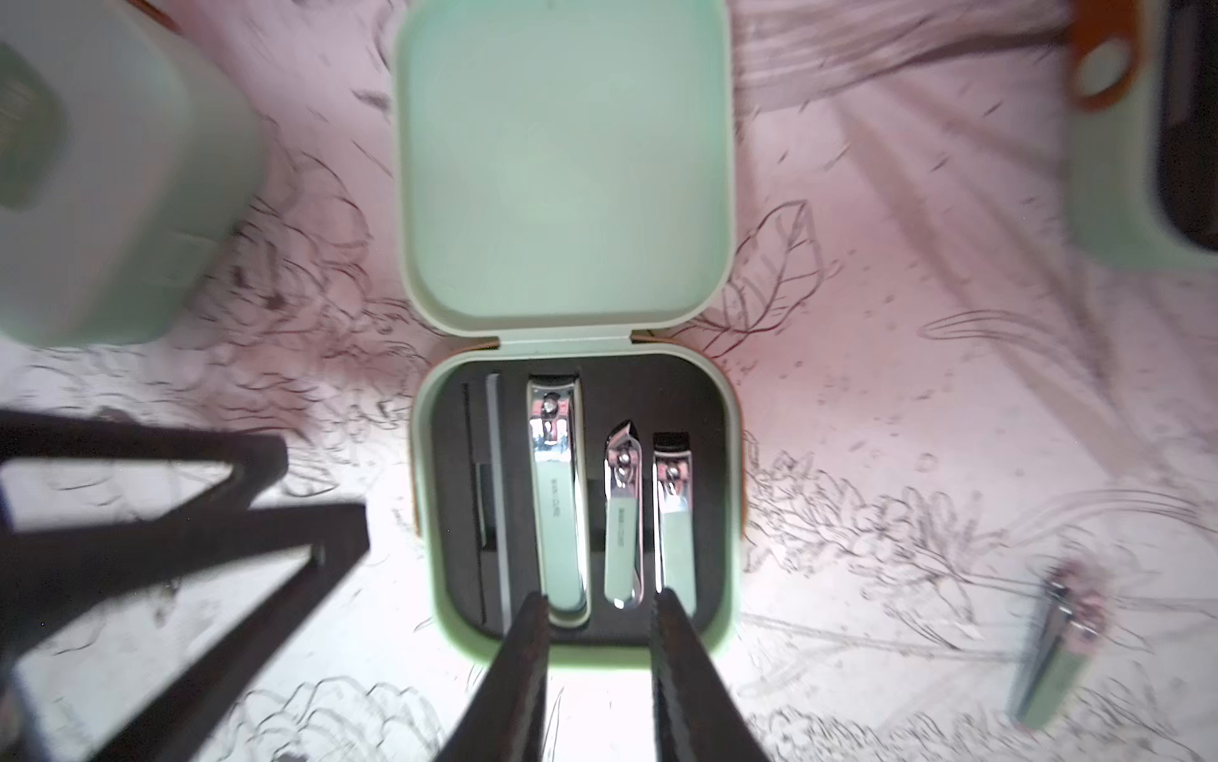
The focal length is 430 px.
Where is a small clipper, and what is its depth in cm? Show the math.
Location: (560, 506)
Edge pixels: (552, 380), (567, 626)
Span in the image = √((567 - 552)² + (626 - 380)²) = 246 px
Real span ≈ 8.4 cm
Distance = focal length · real span / span in the image = 430 · 8.4 / 246 = 14.7 cm
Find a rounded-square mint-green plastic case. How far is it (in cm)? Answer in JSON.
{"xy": [564, 104], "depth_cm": 14.3}
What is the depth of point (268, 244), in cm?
15.9
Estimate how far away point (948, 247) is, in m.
0.139
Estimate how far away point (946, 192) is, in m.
0.137
